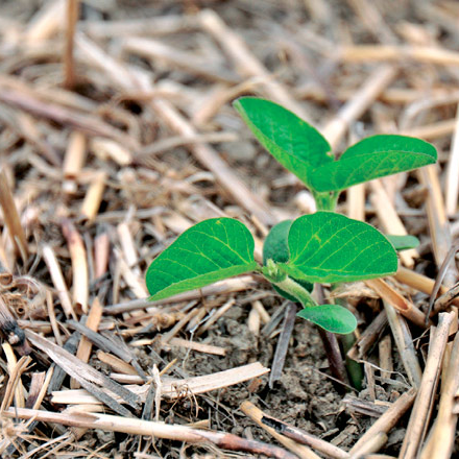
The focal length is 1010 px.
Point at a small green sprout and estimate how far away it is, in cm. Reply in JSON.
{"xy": [303, 235], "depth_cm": 26.2}
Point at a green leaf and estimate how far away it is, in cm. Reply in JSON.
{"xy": [372, 162], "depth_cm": 26.4}
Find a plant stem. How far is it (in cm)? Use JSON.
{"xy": [344, 339], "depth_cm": 28.7}
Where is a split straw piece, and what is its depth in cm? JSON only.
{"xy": [437, 57], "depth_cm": 38.3}
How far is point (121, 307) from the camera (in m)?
0.298
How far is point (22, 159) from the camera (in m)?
0.360
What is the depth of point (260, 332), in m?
0.295
